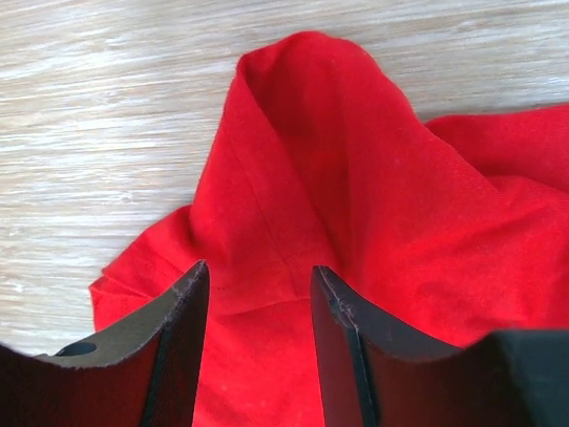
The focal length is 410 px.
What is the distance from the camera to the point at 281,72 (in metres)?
0.156

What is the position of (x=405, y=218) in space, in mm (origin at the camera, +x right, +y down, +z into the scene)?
(45, 2, 155)

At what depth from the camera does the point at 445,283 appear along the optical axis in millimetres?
161

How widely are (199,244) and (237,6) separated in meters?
0.097

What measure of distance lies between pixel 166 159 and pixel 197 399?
0.122 metres

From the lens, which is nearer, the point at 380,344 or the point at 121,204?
the point at 380,344

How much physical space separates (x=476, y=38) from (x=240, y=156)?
9.4 cm

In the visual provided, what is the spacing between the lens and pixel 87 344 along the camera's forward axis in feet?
0.245

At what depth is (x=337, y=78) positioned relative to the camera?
151 millimetres

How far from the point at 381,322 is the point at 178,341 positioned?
45 mm

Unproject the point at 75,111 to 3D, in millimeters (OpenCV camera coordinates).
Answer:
(-99, -48, 192)

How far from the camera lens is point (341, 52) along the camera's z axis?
0.150 m

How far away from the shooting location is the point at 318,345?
0.124 m

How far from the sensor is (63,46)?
18.5 cm

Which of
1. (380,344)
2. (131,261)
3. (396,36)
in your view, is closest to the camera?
(380,344)

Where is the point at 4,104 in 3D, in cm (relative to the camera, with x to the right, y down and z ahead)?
(-14.0, -5.5, 20.1)

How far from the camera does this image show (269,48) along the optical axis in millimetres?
156

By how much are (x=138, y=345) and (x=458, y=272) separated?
4.97 inches

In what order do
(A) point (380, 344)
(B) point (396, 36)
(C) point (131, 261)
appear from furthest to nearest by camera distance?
(C) point (131, 261), (B) point (396, 36), (A) point (380, 344)

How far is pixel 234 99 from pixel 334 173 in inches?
1.91

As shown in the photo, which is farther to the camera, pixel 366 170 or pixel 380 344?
pixel 366 170

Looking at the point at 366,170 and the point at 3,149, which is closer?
the point at 366,170

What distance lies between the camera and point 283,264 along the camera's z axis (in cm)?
17.6
